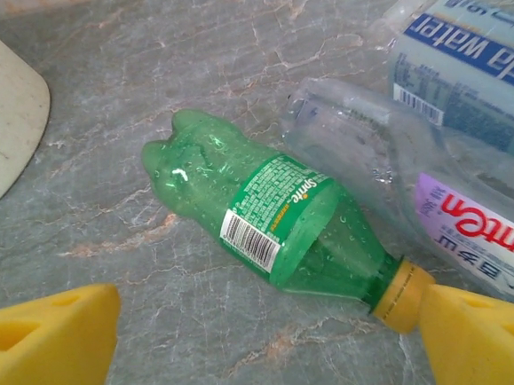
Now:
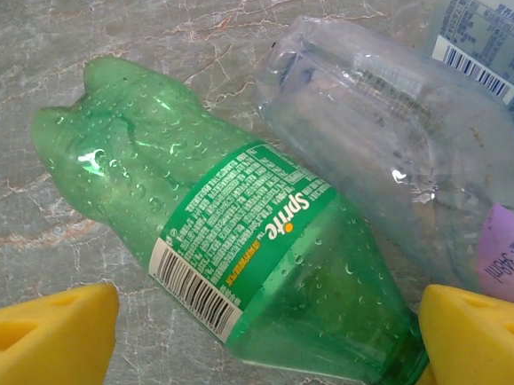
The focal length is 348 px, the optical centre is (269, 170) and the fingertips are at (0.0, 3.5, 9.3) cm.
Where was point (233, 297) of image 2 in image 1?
[274, 237]
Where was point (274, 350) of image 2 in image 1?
[303, 277]
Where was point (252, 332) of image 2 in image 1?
[287, 259]
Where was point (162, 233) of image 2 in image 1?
[230, 206]
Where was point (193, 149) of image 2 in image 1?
[245, 158]
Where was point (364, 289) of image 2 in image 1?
[353, 232]
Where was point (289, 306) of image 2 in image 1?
[309, 240]
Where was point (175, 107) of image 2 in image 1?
[231, 136]
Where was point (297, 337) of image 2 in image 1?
[315, 262]
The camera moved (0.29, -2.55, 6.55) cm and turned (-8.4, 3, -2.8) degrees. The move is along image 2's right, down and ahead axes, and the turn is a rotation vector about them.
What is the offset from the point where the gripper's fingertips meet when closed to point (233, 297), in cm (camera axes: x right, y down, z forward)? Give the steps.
In image 1: (274, 237)
Lens distortion: small
With the camera's turn undone = (274, 237) rotated by (8.4, -3, 2.8) degrees = (254, 185)
Shift in y = 185 - 297 = -112 px
Pixels from centre = 185 - 170 = 15 px
Depth = (focal length * move down - pixels from centre * move ahead) / shift = (348 * (-2.55) - 15 * 6.55) / (-112) = (-887.4 - 98.25) / (-112) = -985.65 / (-112) = 8.8 cm
Right of the camera = (x - centre x) * depth / focal length = (233 - 269) * 8.8 / 348 = -0.9 cm
Down from the camera = (y - centre y) * depth / focal length = (297 - 170) * 8.8 / 348 = 3.2 cm
From the fingertips = (right, down, depth) - fingertips = (-0.9, 3.2, 8.8) - (0.0, 3.5, 9.3) = (-0.9, -0.3, -0.5) cm
Between the fingers? yes
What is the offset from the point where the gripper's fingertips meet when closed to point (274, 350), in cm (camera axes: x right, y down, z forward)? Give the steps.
In image 1: (303, 277)
Lens distortion: small
With the camera's turn undone = (303, 277) rotated by (8.4, -3, 2.8) degrees = (280, 224)
Shift in y = 224 - 350 = -126 px
Pixels from centre = 224 - 170 = 54 px
Depth = (focal length * move down - pixels from centre * move ahead) / shift = (348 * (-2.55) - 54 * 6.55) / (-126) = (-887.4 - 353.7) / (-126) = -1241.1 / (-126) = 9.8 cm
Right of the camera = (x - centre x) * depth / focal length = (274 - 269) * 9.8 / 348 = 0.1 cm
Down from the camera = (y - centre y) * depth / focal length = (350 - 170) * 9.8 / 348 = 5.1 cm
From the fingertips = (right, down, depth) - fingertips = (0.1, 5.1, 9.8) - (0.0, 3.5, 9.3) = (0.1, 1.6, 0.5) cm
Between the fingers? maybe
